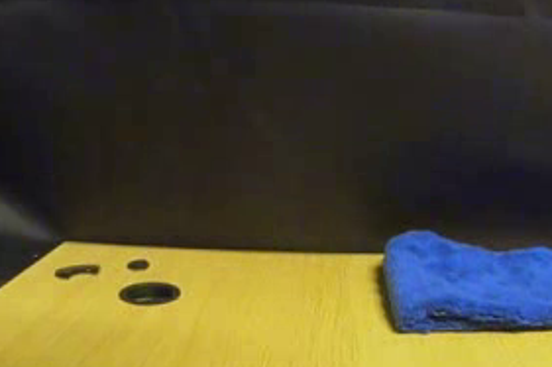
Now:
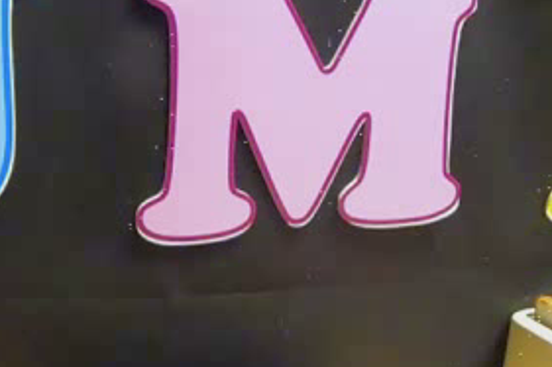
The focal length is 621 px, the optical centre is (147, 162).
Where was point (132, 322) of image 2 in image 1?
[486, 56]
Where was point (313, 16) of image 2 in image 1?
out of view
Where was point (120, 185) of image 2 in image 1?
out of view
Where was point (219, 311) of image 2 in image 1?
out of view
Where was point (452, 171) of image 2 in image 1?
out of view
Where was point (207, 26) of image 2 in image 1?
out of view
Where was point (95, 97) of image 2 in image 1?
out of view
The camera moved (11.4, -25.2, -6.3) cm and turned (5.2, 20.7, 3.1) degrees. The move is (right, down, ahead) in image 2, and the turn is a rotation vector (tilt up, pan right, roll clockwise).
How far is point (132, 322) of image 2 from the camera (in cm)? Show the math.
In image 1: (486, 56)
Lens distortion: too large to triangulate
Estimated depth ~ 61.2 cm
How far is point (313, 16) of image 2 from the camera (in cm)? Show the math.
In image 1: out of view, so can't triangulate
Estimated depth ~ 54.6 cm
